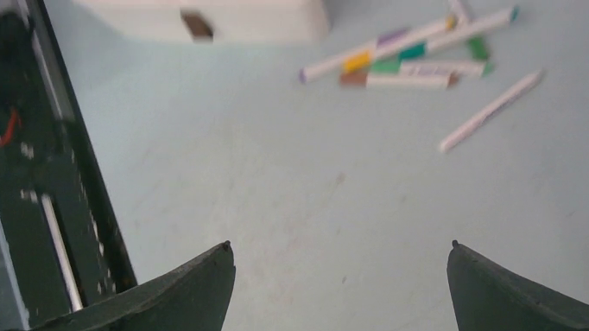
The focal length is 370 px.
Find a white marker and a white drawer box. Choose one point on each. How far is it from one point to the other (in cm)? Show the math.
White marker: at (528, 82), depth ≈ 38.2 cm
White drawer box: at (278, 22), depth ≈ 38.5 cm
Offset in the image plane ≈ 26.6 cm
Depth offset = 38.5 - 38.2 = 0.3 cm
Distance = sqrt(offset in the image plane^2 + depth offset^2) = sqrt(26.6^2 + 0.3^2) = 26.6 cm
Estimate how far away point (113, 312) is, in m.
0.08
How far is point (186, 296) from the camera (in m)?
0.10
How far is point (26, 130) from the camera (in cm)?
46.0
